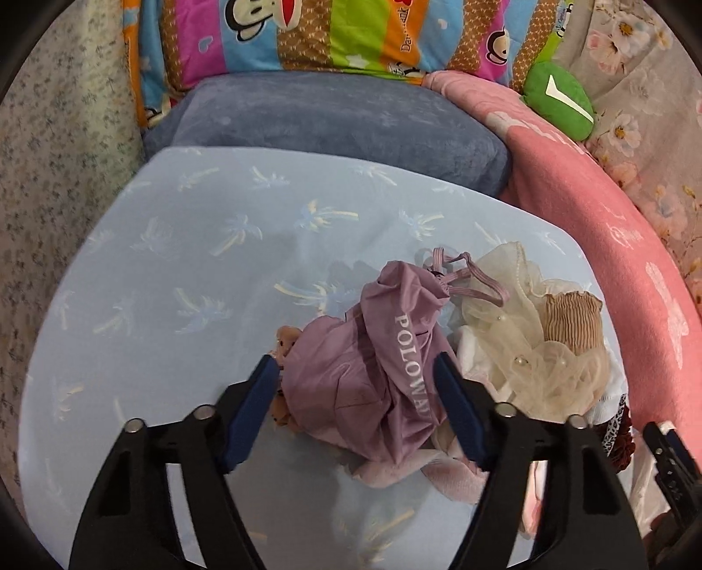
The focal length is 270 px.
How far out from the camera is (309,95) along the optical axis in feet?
1.426

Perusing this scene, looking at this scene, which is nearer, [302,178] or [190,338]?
[190,338]

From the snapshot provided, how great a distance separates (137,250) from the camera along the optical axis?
0.183 m

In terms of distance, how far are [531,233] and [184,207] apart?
0.408 meters

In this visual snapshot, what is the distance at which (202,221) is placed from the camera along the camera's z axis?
0.700 ft

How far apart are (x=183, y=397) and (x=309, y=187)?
8.65 inches

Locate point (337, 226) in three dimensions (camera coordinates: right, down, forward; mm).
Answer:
(-17, -53, 232)

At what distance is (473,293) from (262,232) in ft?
0.575

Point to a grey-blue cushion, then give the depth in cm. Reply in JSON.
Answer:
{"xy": [334, 118], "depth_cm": 38.1}

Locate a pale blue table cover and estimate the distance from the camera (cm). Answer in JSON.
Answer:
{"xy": [210, 280], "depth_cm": 18.3}

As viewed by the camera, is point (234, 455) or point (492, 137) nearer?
point (234, 455)

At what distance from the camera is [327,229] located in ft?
0.748

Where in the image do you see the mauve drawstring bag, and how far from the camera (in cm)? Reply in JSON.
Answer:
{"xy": [364, 372], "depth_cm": 11.8}

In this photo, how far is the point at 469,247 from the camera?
0.817 feet

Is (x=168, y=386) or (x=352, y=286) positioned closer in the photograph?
(x=168, y=386)

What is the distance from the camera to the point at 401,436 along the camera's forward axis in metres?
0.105

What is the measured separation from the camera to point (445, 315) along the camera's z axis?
20.2 cm

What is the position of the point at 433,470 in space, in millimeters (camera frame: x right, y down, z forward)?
(48, 116, 136)

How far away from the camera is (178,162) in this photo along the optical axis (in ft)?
0.859

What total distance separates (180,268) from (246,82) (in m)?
0.520
